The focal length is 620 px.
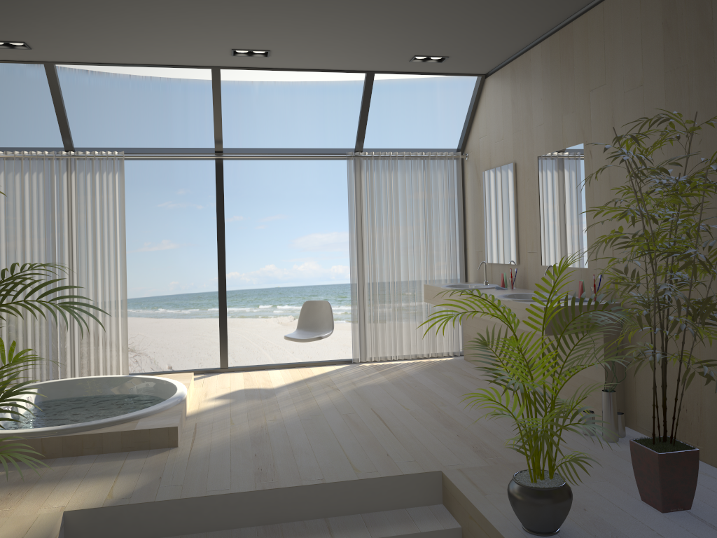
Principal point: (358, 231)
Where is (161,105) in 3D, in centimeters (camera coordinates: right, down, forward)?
(-496, -318, 1561)

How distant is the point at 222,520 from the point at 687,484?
2123 mm

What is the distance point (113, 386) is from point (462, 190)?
379 centimetres

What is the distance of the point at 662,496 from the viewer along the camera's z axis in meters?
2.65

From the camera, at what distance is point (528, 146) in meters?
5.06

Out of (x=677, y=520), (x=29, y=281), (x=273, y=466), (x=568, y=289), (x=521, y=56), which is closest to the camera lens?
(x=677, y=520)

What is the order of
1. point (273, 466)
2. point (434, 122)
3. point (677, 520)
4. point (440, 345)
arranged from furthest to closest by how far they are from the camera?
point (434, 122), point (440, 345), point (273, 466), point (677, 520)

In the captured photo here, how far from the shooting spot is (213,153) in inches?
234

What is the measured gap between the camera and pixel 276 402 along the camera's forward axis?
4.74m

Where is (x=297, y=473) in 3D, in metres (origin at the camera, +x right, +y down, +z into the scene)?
(-0.32, 1.27, 3.26)

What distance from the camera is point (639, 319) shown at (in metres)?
2.70

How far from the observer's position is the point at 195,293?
15.8 meters

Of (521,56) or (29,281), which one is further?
(29,281)

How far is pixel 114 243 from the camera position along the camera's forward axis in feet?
18.7

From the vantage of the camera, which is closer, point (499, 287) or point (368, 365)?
point (499, 287)

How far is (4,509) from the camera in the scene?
2900 mm

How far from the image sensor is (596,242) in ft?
9.45

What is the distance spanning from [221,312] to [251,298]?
33.9ft

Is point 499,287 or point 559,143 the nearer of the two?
point 559,143

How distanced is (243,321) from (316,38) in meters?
12.3

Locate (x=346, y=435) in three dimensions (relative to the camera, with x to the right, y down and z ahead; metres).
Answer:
(-0.08, 1.27, 3.88)

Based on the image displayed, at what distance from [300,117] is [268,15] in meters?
12.4

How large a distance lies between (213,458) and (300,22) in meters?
2.90
